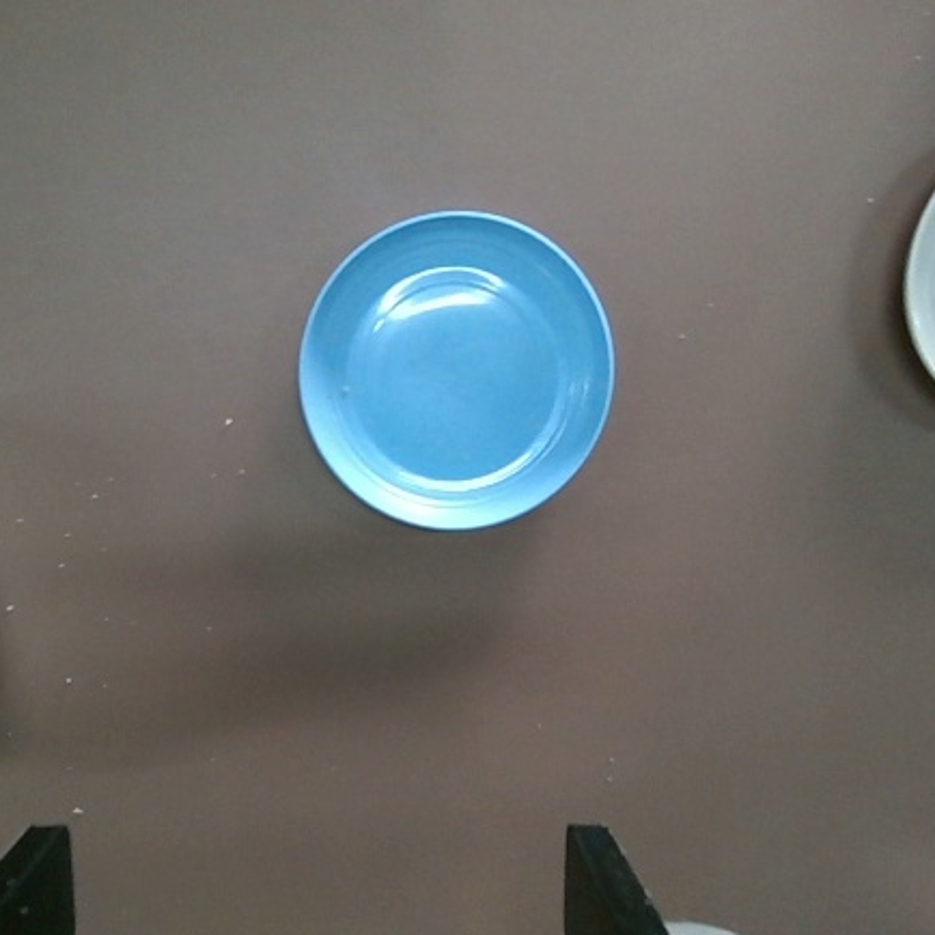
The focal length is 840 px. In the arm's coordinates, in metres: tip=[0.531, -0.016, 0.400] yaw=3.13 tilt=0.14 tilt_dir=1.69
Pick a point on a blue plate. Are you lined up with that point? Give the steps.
Blue plate: at (457, 345)
Going straight down, the gripper lands at: (347, 486)
Gap right in the picture ≈ 0.073 m
Gap up in the picture ≈ 0.087 m
Picture right, in the arm's axes = (cos(yaw), sin(yaw)) = (cos(3.13), sin(3.13)) = (-1.000, 0.012)
Picture up, in the arm's axes = (-sin(yaw), cos(yaw)) = (-0.012, -1.000)
Move = gap right × picture right + gap up × picture up = 0.073 × (-1.000, 0.012) + 0.087 × (-0.012, -1.000) = (-0.074, -0.086) m
Goal = tip + move = (0.531, -0.016) + (-0.074, -0.086) = (0.457, -0.102) m
Distance to move = √((-0.074)² + (-0.086)²) = 0.113 m
Lined up (within 0.02 m)? 0.113 ≥ 0.02, so no
